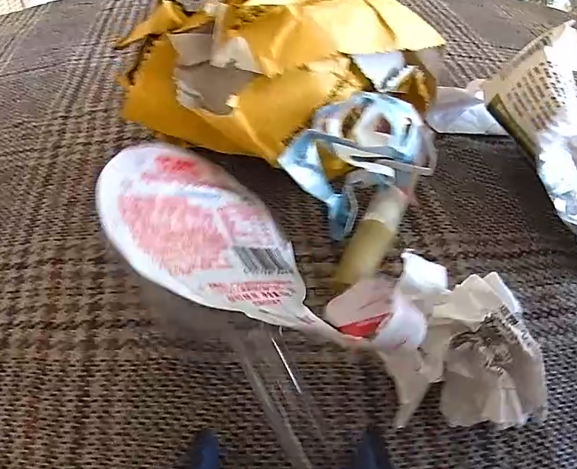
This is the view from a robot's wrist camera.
Operator: The point at (133, 436) vs the blue-white wrapper at (367, 151): is the first one nearer the camera?
Robot: yes
Operator: Distance between the point at (60, 43) and the torn yellow envelope at (282, 59) please
Robot: approximately 26.2 centimeters
Operator: Is the torn yellow envelope at (282, 59) less than 30 centimeters out from the lens?
Robot: yes
Operator: Depth reading at the point at (60, 43)?
Robot: approximately 30.9 centimeters
Operator: ok so the point at (292, 369) and the point at (437, 166), which one is further away from the camera in this shot
Robot: the point at (437, 166)
Operator: What's the depth of the point at (520, 199) in this frame?
Robot: approximately 19.6 centimeters
Operator: How far do you reckon the blue-white wrapper at (367, 151) is from the point at (292, 369)?
Robot: approximately 7.3 centimeters
Operator: Depth of the point at (337, 186) from the viewer?
Robot: approximately 15.7 centimeters
